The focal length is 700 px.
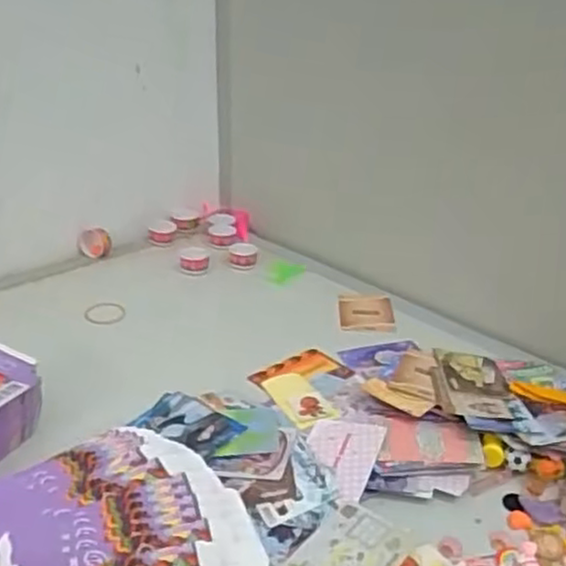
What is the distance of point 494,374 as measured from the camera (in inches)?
25.77

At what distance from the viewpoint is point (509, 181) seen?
19.04 inches

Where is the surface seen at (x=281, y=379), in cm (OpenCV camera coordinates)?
(-0.1, 9.3, 67.4)

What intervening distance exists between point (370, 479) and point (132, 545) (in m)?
0.183

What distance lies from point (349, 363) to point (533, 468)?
0.735 ft

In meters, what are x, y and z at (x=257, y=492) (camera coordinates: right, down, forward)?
(-0.019, 0.158, 0.530)

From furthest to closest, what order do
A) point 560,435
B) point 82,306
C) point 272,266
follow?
point 272,266 > point 82,306 > point 560,435

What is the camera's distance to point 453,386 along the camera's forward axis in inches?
24.61

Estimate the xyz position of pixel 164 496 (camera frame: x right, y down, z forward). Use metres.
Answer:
(-0.079, 0.144, 0.482)

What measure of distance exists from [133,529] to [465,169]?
1.069 feet

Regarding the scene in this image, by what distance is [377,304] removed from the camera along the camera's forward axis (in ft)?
2.707

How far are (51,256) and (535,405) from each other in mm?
594

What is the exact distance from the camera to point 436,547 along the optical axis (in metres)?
0.484

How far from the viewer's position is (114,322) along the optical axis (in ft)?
2.545

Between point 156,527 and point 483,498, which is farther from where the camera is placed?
point 483,498

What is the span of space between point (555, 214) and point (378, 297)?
346mm

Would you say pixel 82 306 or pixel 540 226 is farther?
pixel 82 306

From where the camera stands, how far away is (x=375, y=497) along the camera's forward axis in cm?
52.7

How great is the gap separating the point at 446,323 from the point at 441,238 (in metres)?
0.213

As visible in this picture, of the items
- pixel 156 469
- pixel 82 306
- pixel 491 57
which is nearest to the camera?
pixel 491 57

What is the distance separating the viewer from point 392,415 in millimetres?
604

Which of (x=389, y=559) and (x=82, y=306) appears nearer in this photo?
(x=389, y=559)

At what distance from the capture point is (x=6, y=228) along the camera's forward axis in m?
0.861
